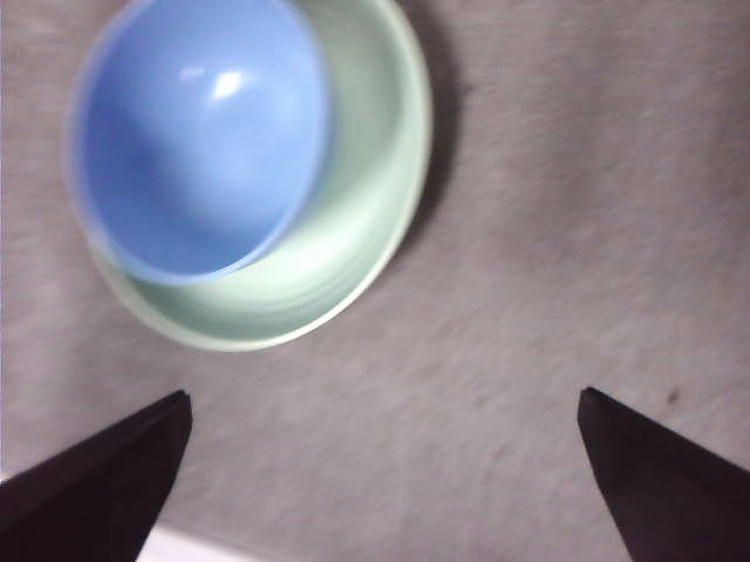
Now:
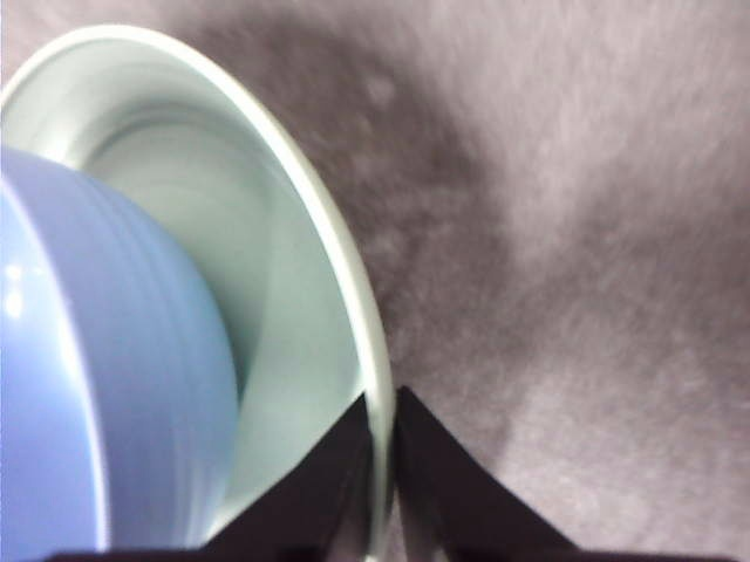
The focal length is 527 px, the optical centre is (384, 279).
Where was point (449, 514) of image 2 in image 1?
on the gripper
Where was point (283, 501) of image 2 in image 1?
on the gripper
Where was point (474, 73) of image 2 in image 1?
out of view
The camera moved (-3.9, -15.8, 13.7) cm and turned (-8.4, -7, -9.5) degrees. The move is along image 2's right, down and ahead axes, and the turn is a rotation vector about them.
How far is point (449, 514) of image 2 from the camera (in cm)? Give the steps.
In image 1: it moves with the camera, so can't triangulate
Estimated depth ≈ 7.3 cm
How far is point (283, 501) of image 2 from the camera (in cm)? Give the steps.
In image 1: it moves with the camera, so can't triangulate
Estimated depth ≈ 7.7 cm
